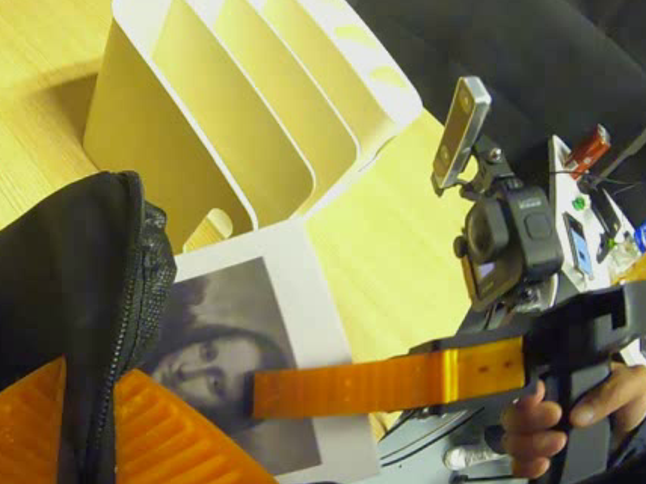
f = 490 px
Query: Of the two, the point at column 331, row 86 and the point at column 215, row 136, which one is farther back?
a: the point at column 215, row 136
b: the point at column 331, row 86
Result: b
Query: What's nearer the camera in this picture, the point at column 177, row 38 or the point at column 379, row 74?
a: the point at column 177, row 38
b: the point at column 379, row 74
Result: a
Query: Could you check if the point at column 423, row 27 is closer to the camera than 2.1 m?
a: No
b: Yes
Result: b
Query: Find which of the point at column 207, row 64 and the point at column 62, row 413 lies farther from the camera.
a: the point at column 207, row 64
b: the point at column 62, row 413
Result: a
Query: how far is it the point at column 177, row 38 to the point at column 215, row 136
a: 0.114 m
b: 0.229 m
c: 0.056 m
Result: a
